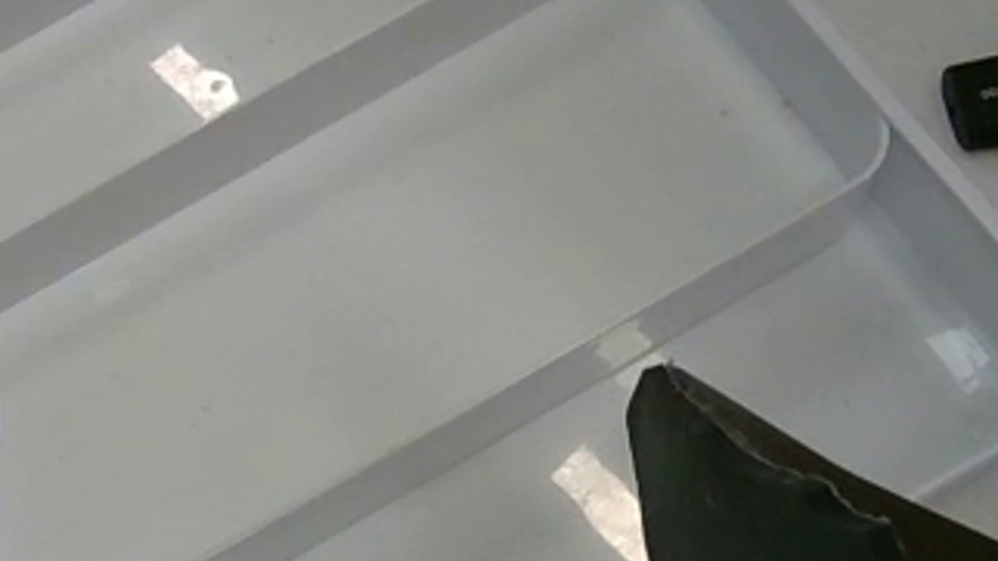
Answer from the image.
Q: Which way does the white compartmented tray at column 203, row 32 travel if it's shoved inward, toward the photo's middle, right or left?
A: right
Q: Which way, right or left, should you tell someone standing in front of the camera and facing it to turn so the white compartmented tray at column 203, row 32 is straight ahead?
A: right
